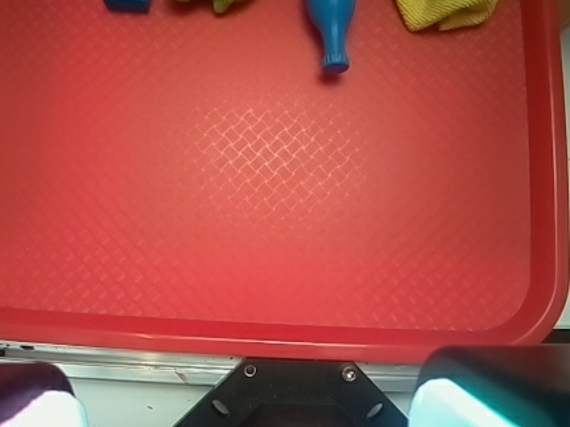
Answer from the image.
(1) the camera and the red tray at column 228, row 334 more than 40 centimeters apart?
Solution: no
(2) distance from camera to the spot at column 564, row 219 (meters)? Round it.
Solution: 0.28 meters
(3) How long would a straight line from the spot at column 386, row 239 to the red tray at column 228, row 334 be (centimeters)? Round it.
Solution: 12 centimeters
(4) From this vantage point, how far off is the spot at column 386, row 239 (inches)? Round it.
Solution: 11 inches
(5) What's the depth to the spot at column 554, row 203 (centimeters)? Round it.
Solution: 28 centimeters
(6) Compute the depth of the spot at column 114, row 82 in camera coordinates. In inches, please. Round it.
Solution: 11 inches
